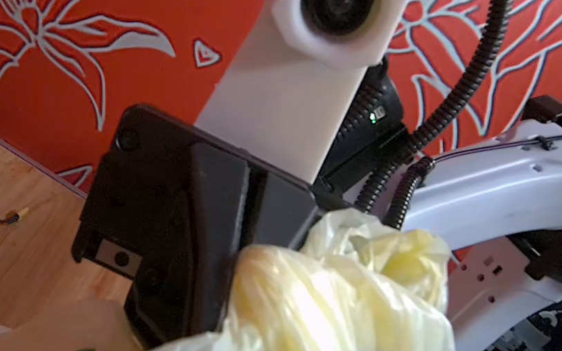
Operator: From where this photo was taken, how far away is the spot at x=19, y=31?
Robot: The distance between the camera and the spot at x=19, y=31 comes out to 64.2 cm.
Operator: depth from camera for the spot at x=23, y=260
Robot: The z-distance from the camera to the spot at x=23, y=260 is 49.3 cm.
Operator: What's the distance to the spot at x=504, y=230 from the camera position?
Robot: In this image, the depth of the spot at x=504, y=230 is roughly 34.7 cm.
Operator: Is the spot at x=112, y=82 or the spot at x=4, y=295 the nearer one?
Robot: Looking at the spot at x=112, y=82 and the spot at x=4, y=295, what sits nearer the lens is the spot at x=4, y=295.
